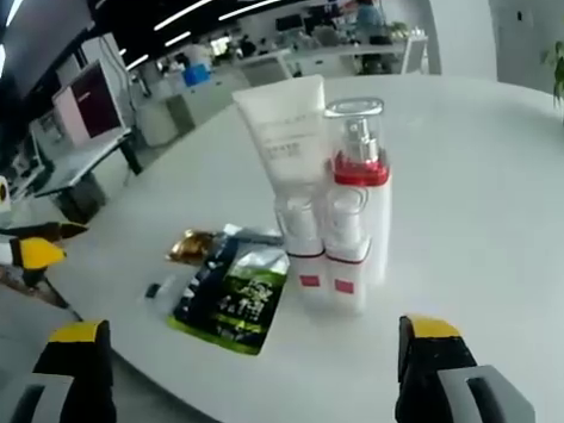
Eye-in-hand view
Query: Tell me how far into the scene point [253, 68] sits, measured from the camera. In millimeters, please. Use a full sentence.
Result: The camera's distance to point [253, 68] comes out to 1912 mm.
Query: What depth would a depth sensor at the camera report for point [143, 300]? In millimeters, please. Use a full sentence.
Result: The distance between the lens and point [143, 300] is 276 mm.
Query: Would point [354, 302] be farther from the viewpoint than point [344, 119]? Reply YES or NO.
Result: YES.
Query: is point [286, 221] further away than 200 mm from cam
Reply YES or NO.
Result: NO.
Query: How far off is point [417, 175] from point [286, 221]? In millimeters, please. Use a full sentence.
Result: distance from point [286, 221] to point [417, 175] is roughly 274 mm
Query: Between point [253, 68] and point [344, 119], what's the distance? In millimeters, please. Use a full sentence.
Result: Going straight from point [253, 68] to point [344, 119] covers 2137 mm.
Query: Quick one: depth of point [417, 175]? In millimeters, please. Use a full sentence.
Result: The camera sees point [417, 175] at a depth of 340 mm.
